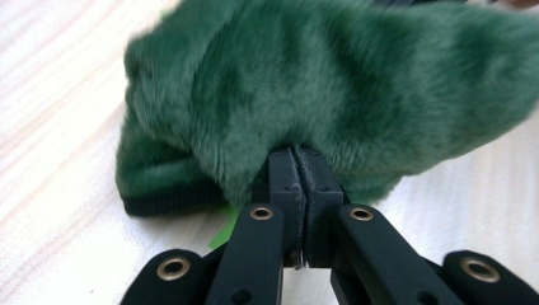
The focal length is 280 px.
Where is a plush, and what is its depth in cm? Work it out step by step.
Location: (387, 85)
Edges: (127, 107), (533, 107)
Span in pixels = 533 - 127 = 406 px
True span ≈ 12.8 cm
Depth = focal length * true span / span in pixels = 280 * 12.8 / 406 = 8.8 cm
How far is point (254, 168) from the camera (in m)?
0.09
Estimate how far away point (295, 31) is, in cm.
9.7
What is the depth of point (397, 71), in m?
0.10
